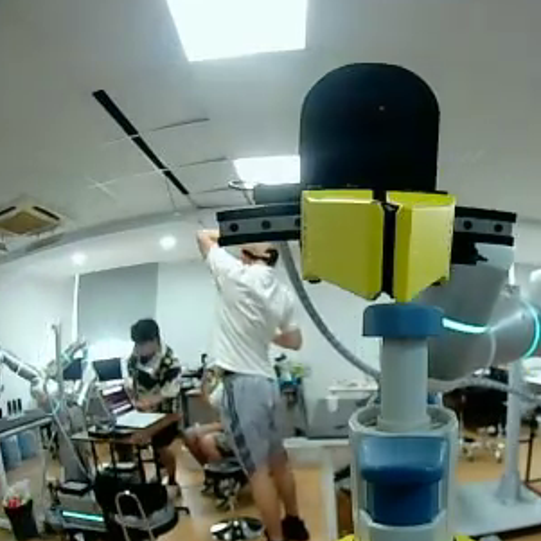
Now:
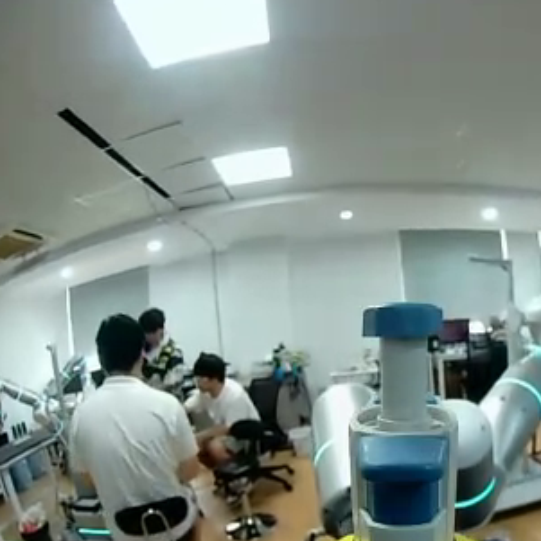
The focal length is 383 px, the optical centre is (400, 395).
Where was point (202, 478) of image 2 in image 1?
[192, 477]
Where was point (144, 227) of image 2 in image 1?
[161, 221]
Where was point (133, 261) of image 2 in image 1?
[145, 256]
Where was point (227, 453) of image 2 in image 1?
[218, 451]
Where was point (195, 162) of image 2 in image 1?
[217, 162]
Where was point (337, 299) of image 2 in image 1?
[340, 314]
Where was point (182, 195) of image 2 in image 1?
[201, 193]
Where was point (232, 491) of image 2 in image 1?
[221, 492]
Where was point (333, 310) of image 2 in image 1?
[336, 324]
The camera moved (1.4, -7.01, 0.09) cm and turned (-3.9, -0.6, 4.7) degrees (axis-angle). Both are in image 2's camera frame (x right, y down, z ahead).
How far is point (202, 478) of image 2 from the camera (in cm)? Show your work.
Same point in image 1: (192, 477)
Lens distortion: too large to triangulate
Depth ≈ 318.5 cm
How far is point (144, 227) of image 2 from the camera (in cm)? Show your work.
Same point in image 1: (161, 221)
Lens distortion: too large to triangulate
Depth ≈ 293.6 cm
